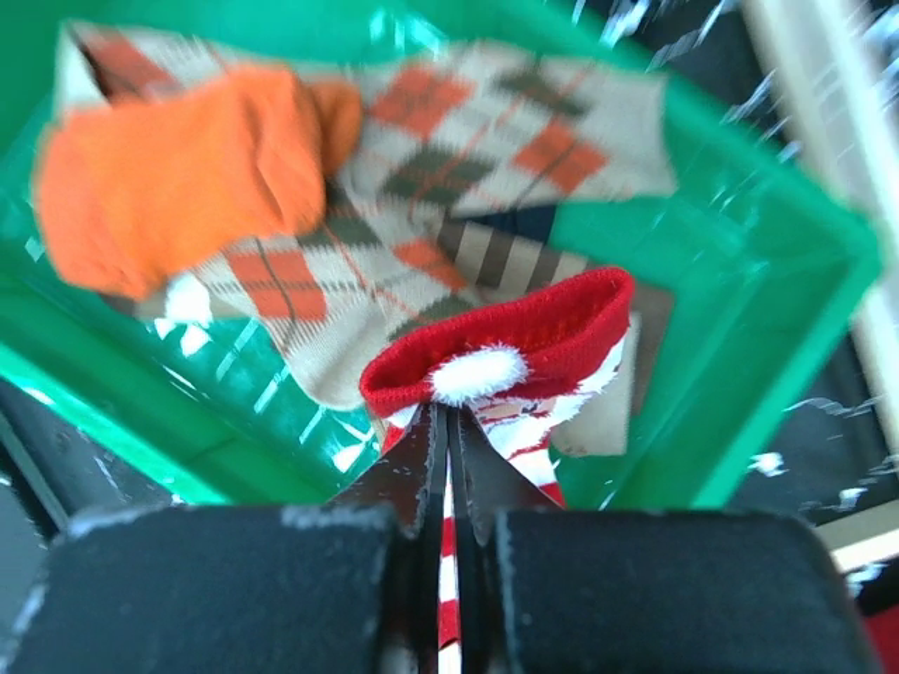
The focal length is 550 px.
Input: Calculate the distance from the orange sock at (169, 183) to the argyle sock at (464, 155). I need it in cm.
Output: ~12.7 cm
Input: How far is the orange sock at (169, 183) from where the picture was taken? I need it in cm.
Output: ~22.3 cm
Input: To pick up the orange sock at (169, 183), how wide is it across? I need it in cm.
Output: ~6.3 cm
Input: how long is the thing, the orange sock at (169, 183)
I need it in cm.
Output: ~14.6 cm
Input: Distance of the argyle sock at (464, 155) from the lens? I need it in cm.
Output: ~25.4 cm
